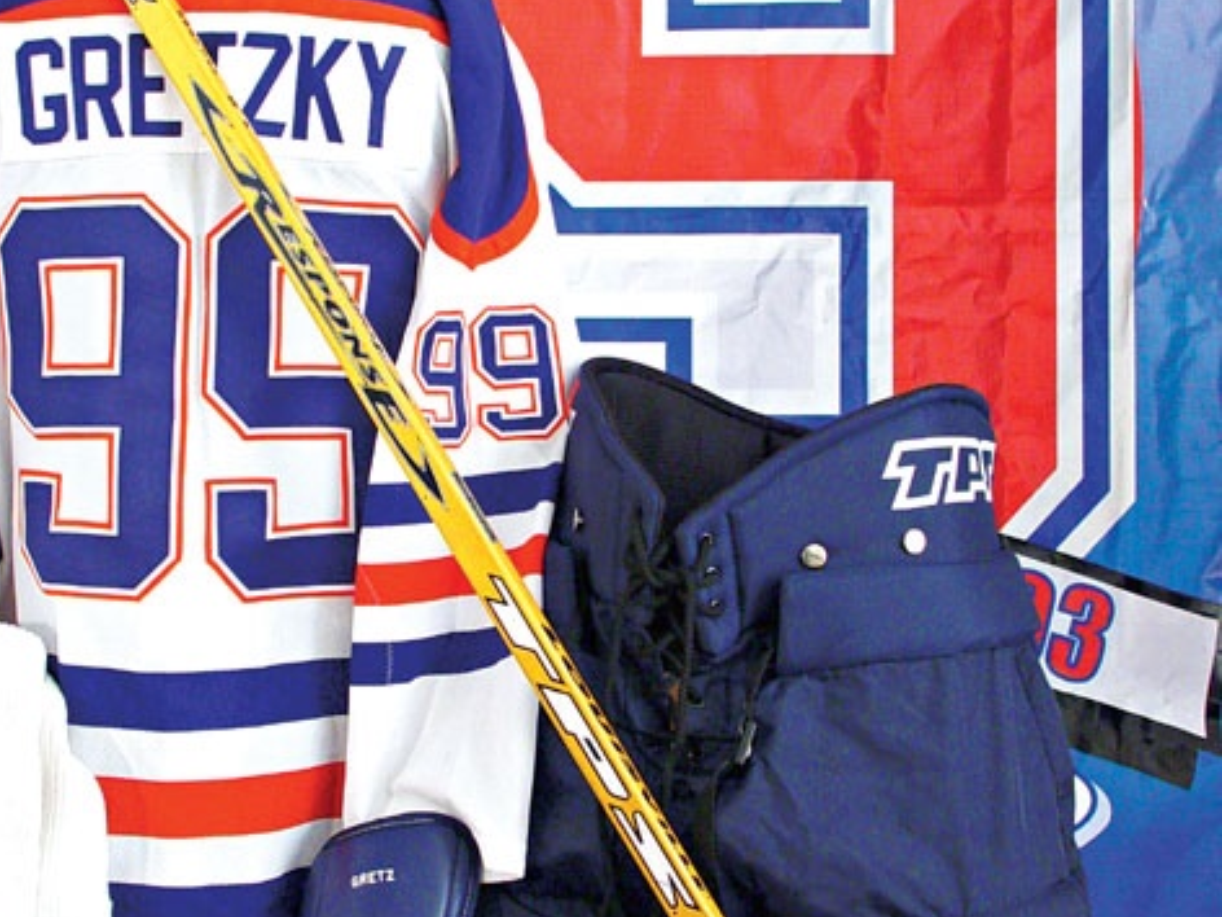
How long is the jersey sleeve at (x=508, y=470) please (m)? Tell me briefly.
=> around 0.60 m
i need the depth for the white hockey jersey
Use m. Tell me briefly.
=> Somewhere near 2.16 m.
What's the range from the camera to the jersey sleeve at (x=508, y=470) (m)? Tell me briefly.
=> That's 2.19 m.
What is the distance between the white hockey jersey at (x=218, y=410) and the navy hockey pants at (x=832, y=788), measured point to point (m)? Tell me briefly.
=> 0.50 m or so.
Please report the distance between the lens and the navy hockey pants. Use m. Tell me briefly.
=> Estimated at 2.04 m.
